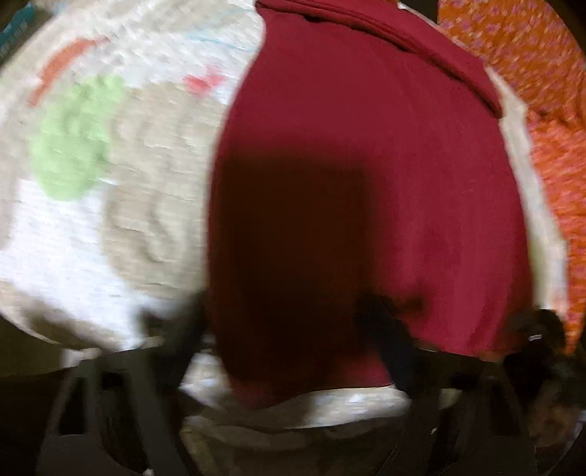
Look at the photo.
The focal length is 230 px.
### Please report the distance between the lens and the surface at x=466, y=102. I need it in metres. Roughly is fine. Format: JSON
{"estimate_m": 0.19}

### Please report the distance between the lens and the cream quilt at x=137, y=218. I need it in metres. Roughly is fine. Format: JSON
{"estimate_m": 0.10}

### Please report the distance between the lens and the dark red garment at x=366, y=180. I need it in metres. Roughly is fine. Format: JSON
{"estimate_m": 0.13}

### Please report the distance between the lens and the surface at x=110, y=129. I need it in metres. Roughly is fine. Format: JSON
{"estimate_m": 0.10}

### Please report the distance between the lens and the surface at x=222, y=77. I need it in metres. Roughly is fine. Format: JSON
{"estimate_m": 0.13}

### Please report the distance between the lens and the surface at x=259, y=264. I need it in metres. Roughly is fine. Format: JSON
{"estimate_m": 0.11}

